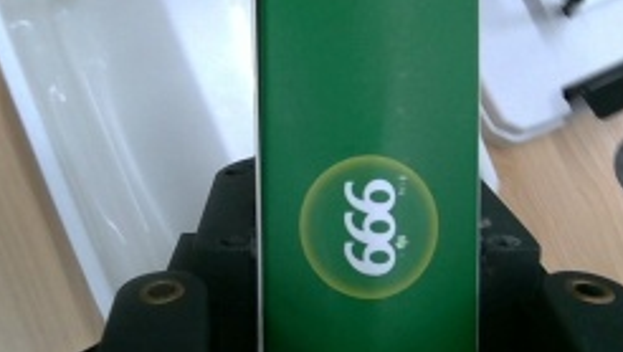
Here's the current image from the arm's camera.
I'd like to know which is nearer the camera: the green carton at (x=368, y=125) or the white box at (x=77, y=110).
the green carton
What distance separates the spot at pixel (x=543, y=188) from the camera?
roughly 0.395 metres
Which of the spot at pixel (x=221, y=69) and the spot at pixel (x=343, y=62) is at the front, depth-wise?
the spot at pixel (x=343, y=62)
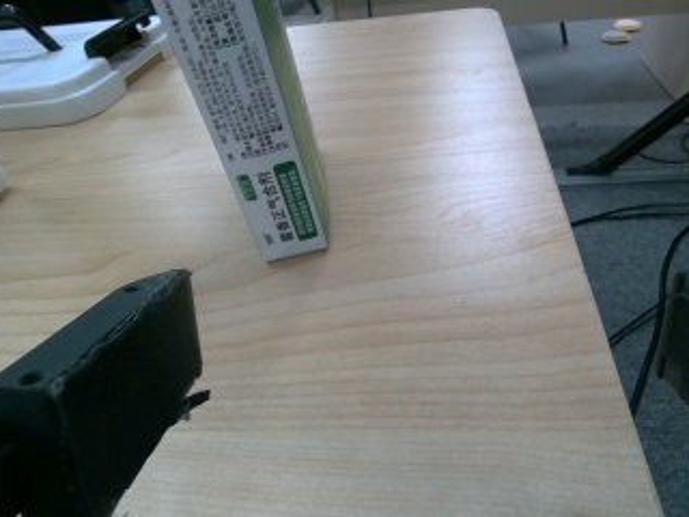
I'd like to know which is nearer the camera: the spot at pixel (x=220, y=268) or the box at (x=257, y=119).
the box at (x=257, y=119)
What distance separates the spot at pixel (x=418, y=485) from the camera?
roughly 0.122 metres
Which of the spot at pixel (x=625, y=205) and the spot at pixel (x=364, y=388) is at the front, depth-wise?
the spot at pixel (x=364, y=388)
